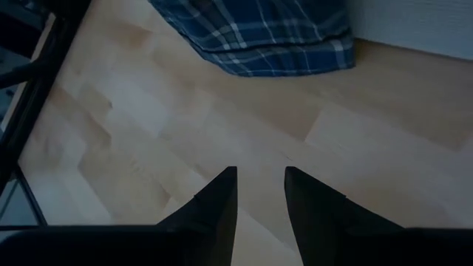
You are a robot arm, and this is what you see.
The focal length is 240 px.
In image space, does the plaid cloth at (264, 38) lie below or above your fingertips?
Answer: Above.
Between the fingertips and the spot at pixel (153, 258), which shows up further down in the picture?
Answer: The spot at pixel (153, 258).
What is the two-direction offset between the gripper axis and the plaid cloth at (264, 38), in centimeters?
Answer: 1.1 cm right, then 6.1 cm up.
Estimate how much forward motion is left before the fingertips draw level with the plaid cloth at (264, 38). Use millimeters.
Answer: 112 mm.
